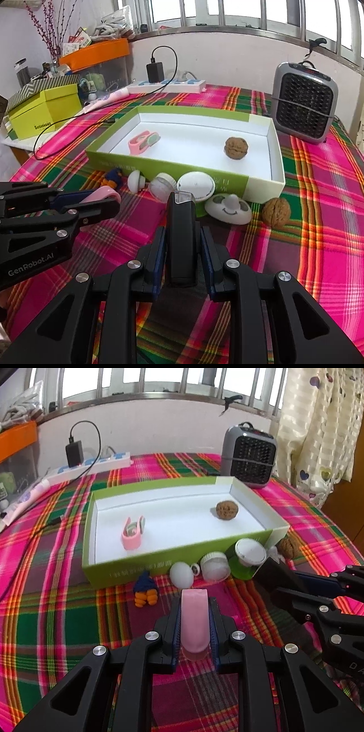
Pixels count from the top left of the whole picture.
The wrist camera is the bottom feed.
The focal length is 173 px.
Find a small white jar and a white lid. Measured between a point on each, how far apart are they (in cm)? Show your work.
Small white jar: pixel (215, 565), depth ≈ 15.8 cm
White lid: pixel (250, 551), depth ≈ 16.4 cm
Gap across the image ≈ 3.8 cm
Depth gap = 16.4 - 15.8 = 0.6 cm
Straight-line distance = √(gap across the image² + depth gap²) = √(3.8² + 0.6²) = 3.8 cm
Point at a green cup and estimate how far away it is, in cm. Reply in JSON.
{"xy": [240, 568], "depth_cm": 18.0}
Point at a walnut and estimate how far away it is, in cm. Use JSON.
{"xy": [227, 510], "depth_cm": 22.9}
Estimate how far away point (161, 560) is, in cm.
15.1
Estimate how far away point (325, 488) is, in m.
0.619
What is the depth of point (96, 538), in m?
0.192
